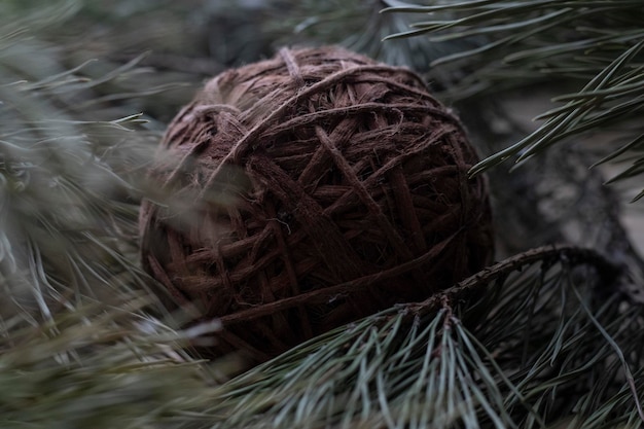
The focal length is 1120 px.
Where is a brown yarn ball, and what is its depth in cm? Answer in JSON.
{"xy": [313, 199], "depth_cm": 24.4}
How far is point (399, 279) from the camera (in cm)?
25.2
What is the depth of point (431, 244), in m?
0.255
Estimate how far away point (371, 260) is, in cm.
25.0
